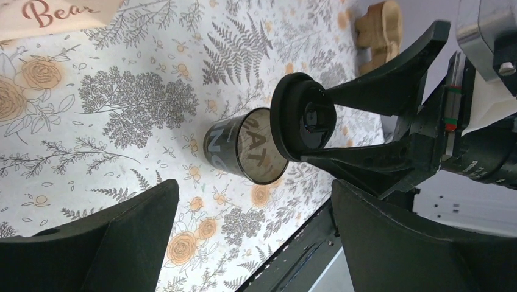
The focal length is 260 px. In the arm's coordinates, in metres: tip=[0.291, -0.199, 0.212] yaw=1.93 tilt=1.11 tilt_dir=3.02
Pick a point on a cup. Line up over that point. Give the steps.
Cup: at (234, 143)
Spot straight below the gripper: (135, 170)
Gap right in the image ≈ 0.069 m
Gap up in the image ≈ 0.031 m
Image right, in the arm's axes = (cos(yaw), sin(yaw)) = (cos(1.93), sin(1.93)) = (-0.352, 0.936)
Image up, in the arm's axes = (-sin(yaw), cos(yaw)) = (-0.936, -0.352)
Move = gap right × image right + gap up × image up = 0.069 × (-0.352, 0.936) + 0.031 × (-0.936, -0.352) = (-0.053, 0.054) m
Goal = tip + move = (0.291, -0.199) + (-0.053, 0.054) = (0.238, -0.145) m
Length of the move = √((-0.053)² + 0.054²) = 0.076 m
Lined up before the move (within 0.02 m)? 0.076 ≥ 0.02, so no
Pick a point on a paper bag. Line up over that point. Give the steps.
Paper bag: at (33, 17)
Spot straight below the gripper: (135, 170)
Gap right in the image ≈ -0.093 m
Gap up in the image ≈ 0.130 m
Image right, in the arm's axes = (cos(yaw), sin(yaw)) = (cos(1.93), sin(1.93)) = (-0.352, 0.936)
Image up, in the arm's axes = (-sin(yaw), cos(yaw)) = (-0.936, -0.352)
Move = gap right × image right + gap up × image up = -0.093 × (-0.352, 0.936) + 0.130 × (-0.936, -0.352) = (-0.089, -0.133) m
Goal = tip + move = (0.291, -0.199) + (-0.089, -0.133) = (0.202, -0.332) m
Length of the move = √((-0.089)² + (-0.133)²) = 0.160 m
Lined up before the move (within 0.02 m)? 0.160 ≥ 0.02, so no
